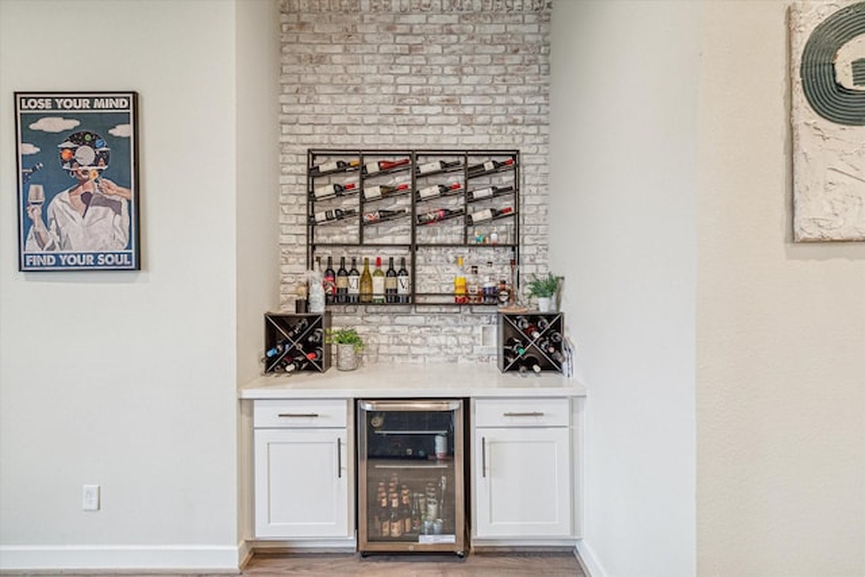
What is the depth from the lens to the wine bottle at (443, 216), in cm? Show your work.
Opposite edges: (417, 221), (463, 209)
Actual span across the view ~ 29.2 cm
Span in pixels = sqrt((463 - 417)**2 + (221 - 209)**2) = 48 px
Focal length ~ 510 px
Distance = focal length * actual span / span in pixels = 510 * 29.2 / 48 = 310.2 cm
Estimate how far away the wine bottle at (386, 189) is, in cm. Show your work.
Opposite edges: (363, 195), (410, 185)
Actual span across the view ~ 29.4 cm
Span in pixels = sqrt((410 - 363)**2 + (195 - 185)**2) = 48 px
Distance = focal length * actual span / span in pixels = 510 * 29.4 / 48 = 312.4 cm
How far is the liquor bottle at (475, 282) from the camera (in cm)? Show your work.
Opposite edges: (473, 265), (476, 303)
Actual span across the view ~ 24.4 cm
Span in pixels = sqrt((476 - 473)**2 + (303 - 265)**2) = 38 px
Distance = focal length * actual span / span in pixels = 510 * 24.4 / 38 = 327.5 cm
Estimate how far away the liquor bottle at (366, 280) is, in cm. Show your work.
Opposite edges: (365, 257), (366, 303)
Actual span across the view ~ 28.7 cm
Span in pixels = sqrt((366 - 365)**2 + (303 - 257)**2) = 46 px
Distance = focal length * actual span / span in pixels = 510 * 28.7 / 46 = 318.2 cm
